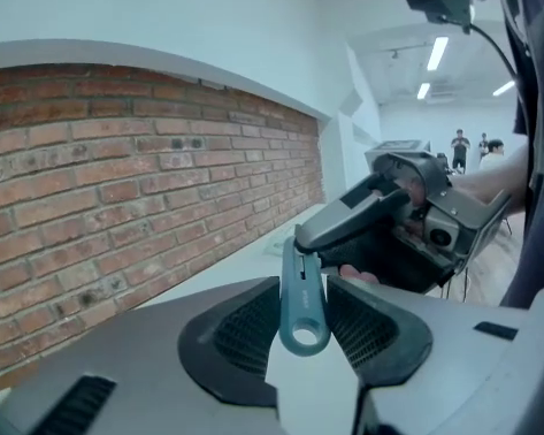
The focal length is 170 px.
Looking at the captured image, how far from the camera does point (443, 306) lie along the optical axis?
0.05 m

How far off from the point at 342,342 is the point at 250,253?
598 millimetres

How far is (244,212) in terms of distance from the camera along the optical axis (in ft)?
2.48

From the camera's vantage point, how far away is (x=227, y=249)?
0.70 metres

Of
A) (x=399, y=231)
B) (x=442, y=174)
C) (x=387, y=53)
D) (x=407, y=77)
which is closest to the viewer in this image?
(x=442, y=174)

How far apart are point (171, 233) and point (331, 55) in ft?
5.13

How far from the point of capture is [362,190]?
0.436 feet

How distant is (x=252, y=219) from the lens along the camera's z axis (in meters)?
0.79

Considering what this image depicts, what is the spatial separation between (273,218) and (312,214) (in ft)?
0.87

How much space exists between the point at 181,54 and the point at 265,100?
1.741 ft

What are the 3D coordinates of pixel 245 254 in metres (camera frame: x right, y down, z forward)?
(-0.102, 0.144, 0.674)

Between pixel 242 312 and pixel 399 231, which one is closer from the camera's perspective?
pixel 242 312

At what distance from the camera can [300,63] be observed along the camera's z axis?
2.504ft

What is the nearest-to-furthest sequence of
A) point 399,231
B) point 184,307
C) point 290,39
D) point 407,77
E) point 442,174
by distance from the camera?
1. point 184,307
2. point 442,174
3. point 399,231
4. point 290,39
5. point 407,77

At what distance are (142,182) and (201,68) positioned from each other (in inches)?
15.14

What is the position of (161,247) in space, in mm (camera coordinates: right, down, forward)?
(-337, 98, 503)

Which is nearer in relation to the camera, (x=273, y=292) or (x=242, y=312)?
(x=242, y=312)

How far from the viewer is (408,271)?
0.404 ft

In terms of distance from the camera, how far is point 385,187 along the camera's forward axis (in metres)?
0.13

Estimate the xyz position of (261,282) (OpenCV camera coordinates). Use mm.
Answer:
(-7, 41, 109)

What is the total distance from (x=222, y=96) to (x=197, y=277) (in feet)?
2.24

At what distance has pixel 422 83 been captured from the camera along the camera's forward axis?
2.55 meters

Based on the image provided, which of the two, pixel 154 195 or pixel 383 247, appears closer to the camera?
pixel 383 247
